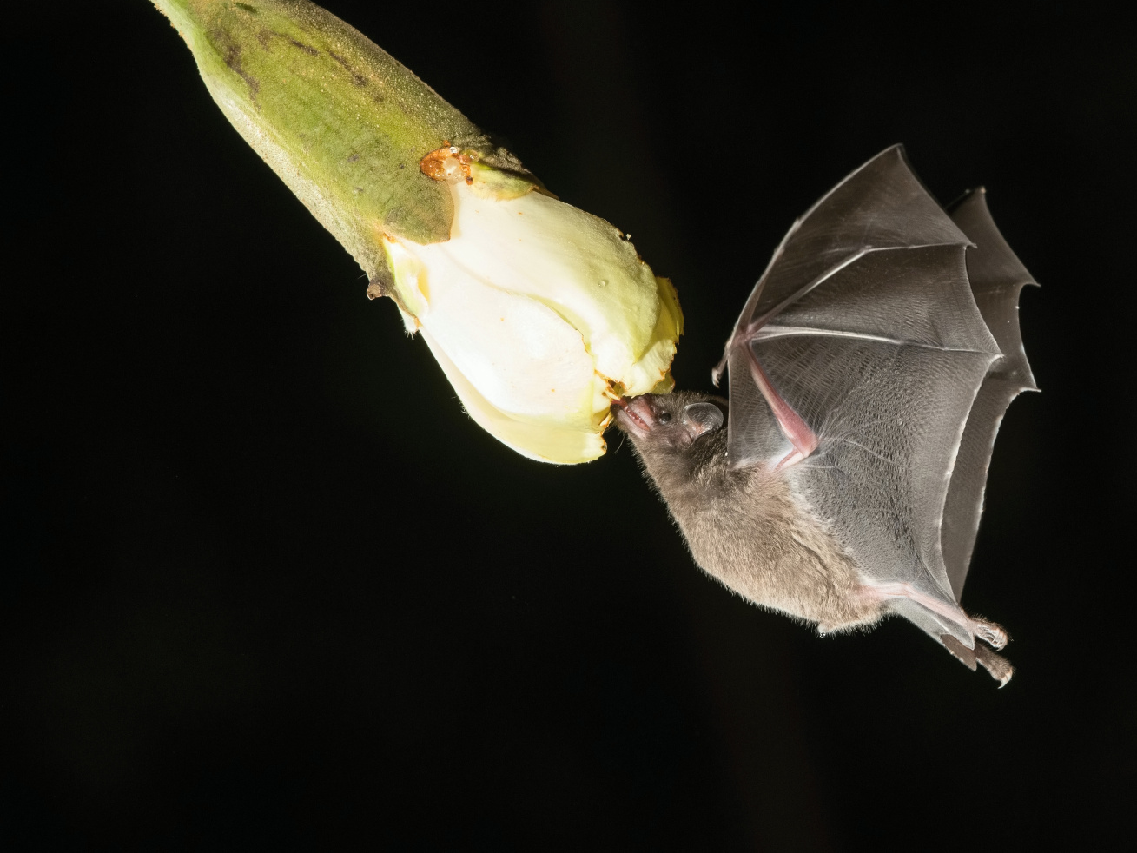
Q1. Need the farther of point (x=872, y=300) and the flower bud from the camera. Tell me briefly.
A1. Point (x=872, y=300), by depth.

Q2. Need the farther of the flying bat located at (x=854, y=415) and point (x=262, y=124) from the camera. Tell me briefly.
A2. The flying bat located at (x=854, y=415), by depth.

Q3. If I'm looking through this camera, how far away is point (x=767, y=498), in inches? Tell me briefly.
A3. Point (x=767, y=498) sits about 9.1 inches away.

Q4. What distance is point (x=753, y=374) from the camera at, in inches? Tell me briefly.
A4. 8.9 inches.

